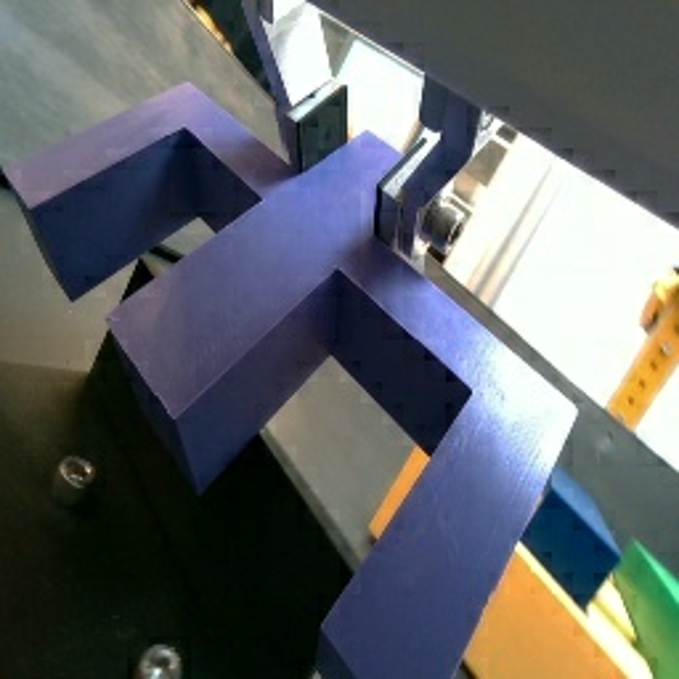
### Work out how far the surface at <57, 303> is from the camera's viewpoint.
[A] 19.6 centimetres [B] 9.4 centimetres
A

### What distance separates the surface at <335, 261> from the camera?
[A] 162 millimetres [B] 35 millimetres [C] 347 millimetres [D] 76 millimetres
A

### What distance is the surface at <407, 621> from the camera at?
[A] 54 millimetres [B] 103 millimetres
B

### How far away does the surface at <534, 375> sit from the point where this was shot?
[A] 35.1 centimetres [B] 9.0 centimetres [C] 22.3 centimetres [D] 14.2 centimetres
D

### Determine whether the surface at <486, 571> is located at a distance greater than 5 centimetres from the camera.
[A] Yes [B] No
A

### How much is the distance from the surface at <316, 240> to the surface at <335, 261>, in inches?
0.5 inches

